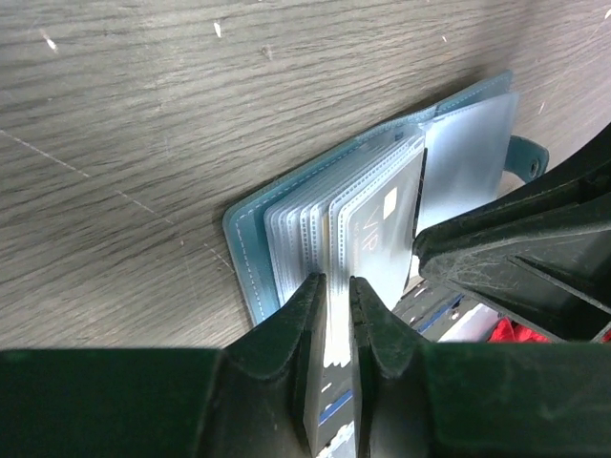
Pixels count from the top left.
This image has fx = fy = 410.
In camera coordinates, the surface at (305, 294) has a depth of 4.7 inches.
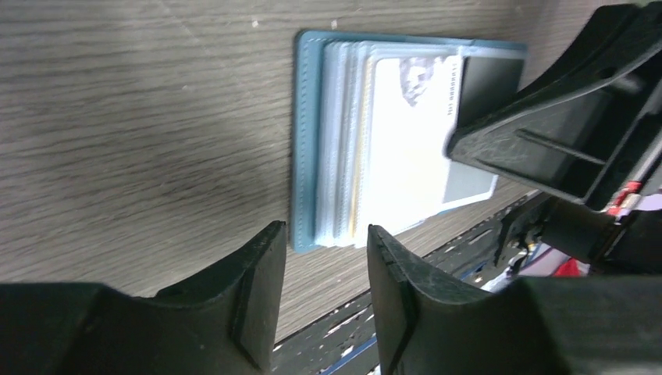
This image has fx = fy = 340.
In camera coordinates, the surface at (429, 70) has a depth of 6.1 inches.
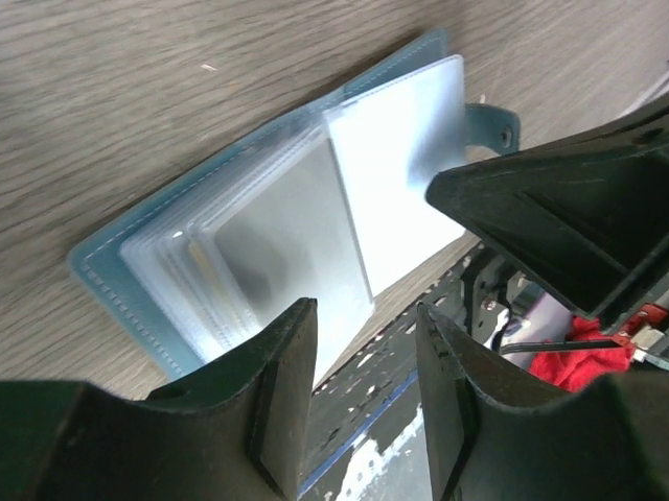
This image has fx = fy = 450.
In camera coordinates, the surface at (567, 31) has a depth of 10.4 inches.
